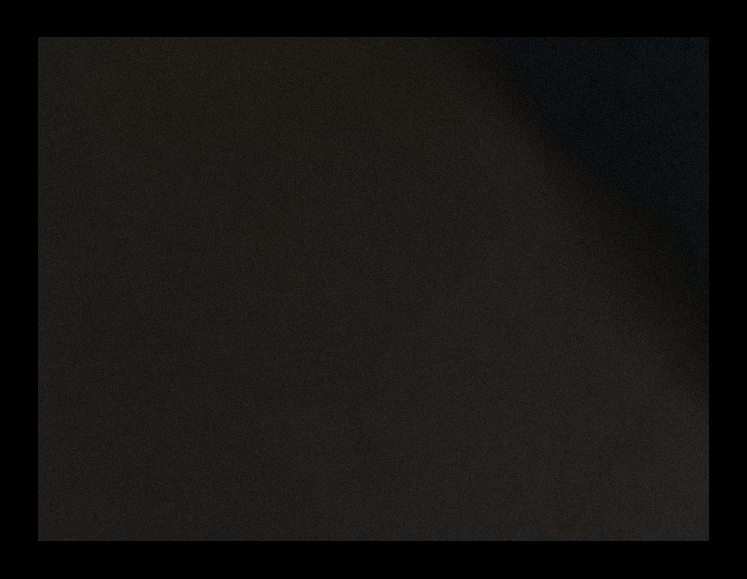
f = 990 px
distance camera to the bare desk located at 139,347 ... 7 cm.
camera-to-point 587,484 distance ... 8 cm.
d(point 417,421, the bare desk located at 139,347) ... 2 cm.
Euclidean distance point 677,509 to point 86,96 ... 6 cm.
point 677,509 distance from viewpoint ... 8 cm.
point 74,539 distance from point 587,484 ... 4 cm.
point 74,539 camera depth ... 7 cm.
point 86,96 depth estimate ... 8 cm.
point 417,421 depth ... 8 cm.
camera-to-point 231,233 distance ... 8 cm.
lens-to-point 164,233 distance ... 8 cm.
